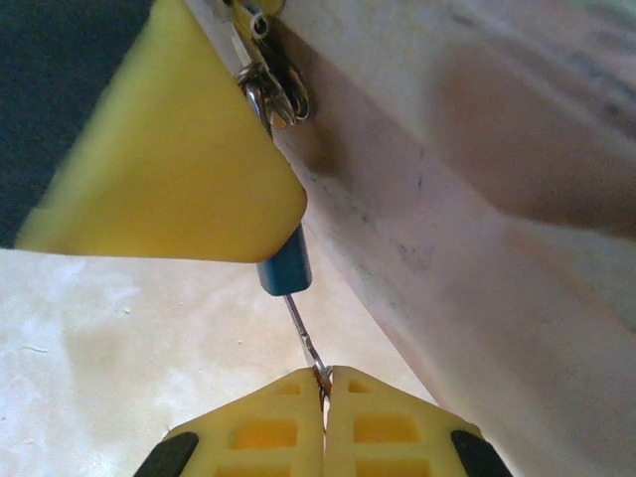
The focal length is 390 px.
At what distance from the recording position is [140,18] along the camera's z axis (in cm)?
4.5

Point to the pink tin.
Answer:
[477, 229]

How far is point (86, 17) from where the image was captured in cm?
4.3

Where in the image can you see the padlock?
[254, 26]

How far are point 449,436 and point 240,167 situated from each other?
0.054 metres

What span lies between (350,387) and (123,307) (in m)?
0.111

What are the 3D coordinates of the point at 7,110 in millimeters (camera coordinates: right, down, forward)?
(-34, -15, 43)

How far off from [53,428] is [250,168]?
13.8 centimetres

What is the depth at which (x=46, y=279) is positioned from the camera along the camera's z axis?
0.166 meters

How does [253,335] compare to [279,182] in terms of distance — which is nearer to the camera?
[279,182]

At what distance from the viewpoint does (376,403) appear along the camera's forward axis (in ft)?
0.240

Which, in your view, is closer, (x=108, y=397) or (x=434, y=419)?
(x=434, y=419)

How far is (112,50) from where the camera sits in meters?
0.045

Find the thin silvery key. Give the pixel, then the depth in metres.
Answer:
(303, 339), 0.134 metres

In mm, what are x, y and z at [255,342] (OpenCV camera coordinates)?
(-22, 36, 140)

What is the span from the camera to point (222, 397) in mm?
133

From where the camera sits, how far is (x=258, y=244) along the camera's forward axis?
0.071 metres

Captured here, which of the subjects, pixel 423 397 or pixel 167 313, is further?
pixel 167 313

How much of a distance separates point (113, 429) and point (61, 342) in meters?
0.043

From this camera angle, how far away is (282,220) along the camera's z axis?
72 millimetres
